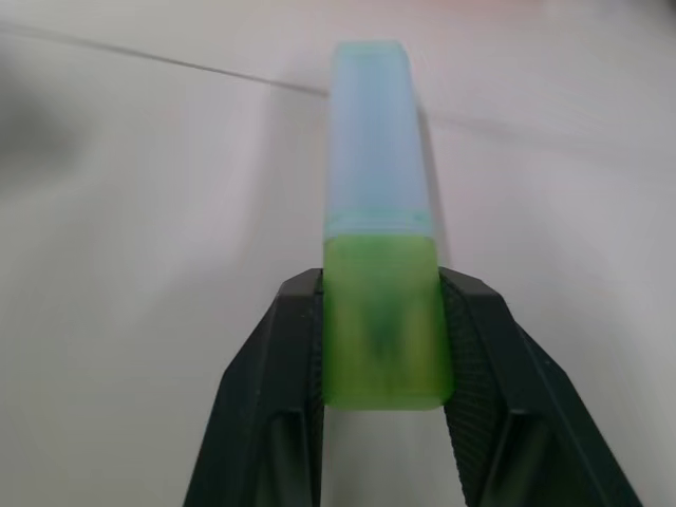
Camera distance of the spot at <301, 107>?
18 cm
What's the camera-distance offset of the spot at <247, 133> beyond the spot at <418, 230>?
7 cm
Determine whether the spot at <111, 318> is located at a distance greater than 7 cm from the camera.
Yes
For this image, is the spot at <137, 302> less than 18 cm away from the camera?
Yes
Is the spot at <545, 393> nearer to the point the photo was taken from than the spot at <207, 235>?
Yes
